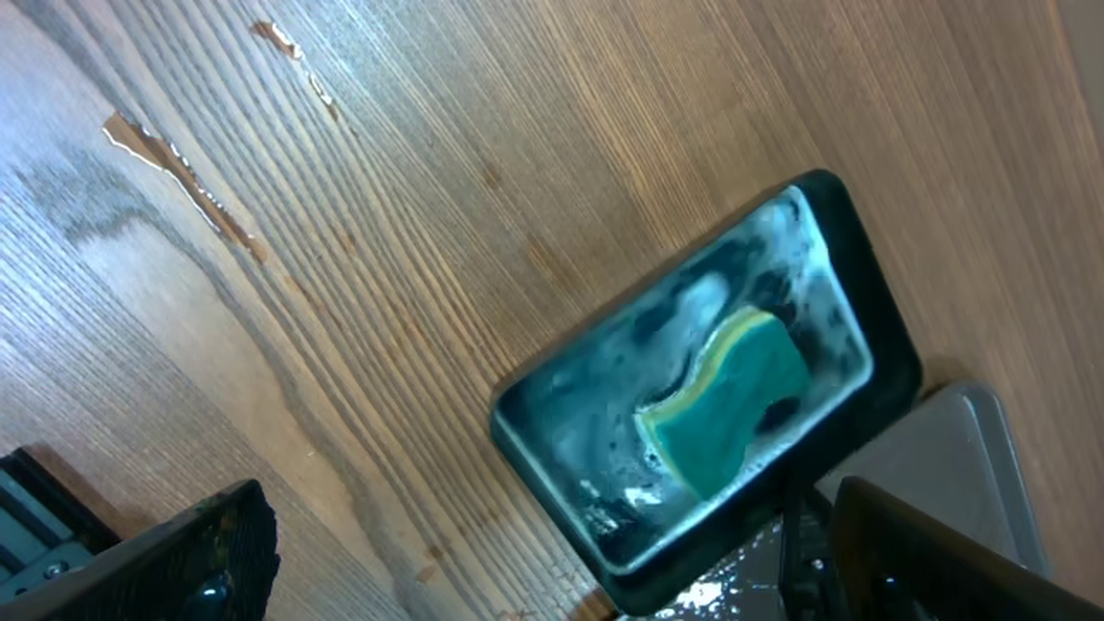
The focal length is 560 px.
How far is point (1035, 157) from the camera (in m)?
0.447
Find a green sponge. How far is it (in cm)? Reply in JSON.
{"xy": [749, 371], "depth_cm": 37.0}
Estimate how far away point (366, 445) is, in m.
0.335
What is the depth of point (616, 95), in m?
0.346
